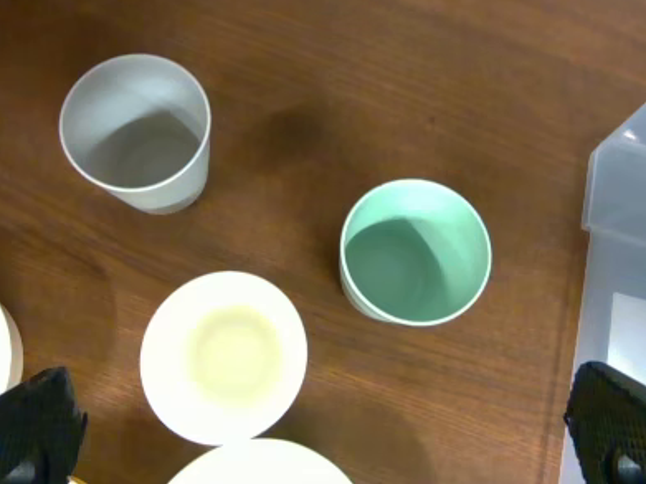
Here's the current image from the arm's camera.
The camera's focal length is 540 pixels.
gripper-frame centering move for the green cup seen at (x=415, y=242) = right: 2.2 inches; down: 4.0 inches
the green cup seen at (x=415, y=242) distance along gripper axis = 9.1 inches
